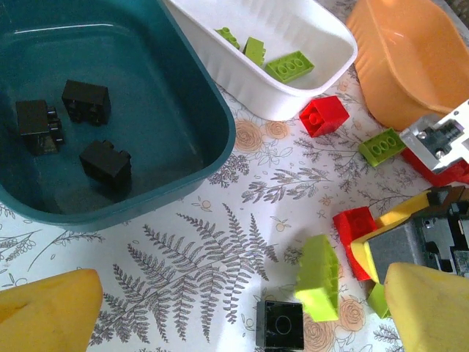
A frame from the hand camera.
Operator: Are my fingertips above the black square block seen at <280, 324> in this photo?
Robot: yes
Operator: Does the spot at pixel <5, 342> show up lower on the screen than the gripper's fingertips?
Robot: yes
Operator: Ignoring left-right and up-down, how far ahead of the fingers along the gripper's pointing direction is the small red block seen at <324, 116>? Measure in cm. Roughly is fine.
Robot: 24
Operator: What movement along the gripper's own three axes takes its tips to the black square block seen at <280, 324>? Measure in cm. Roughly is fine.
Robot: right 3, down 12, forward 7
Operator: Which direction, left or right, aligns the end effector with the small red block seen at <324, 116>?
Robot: right
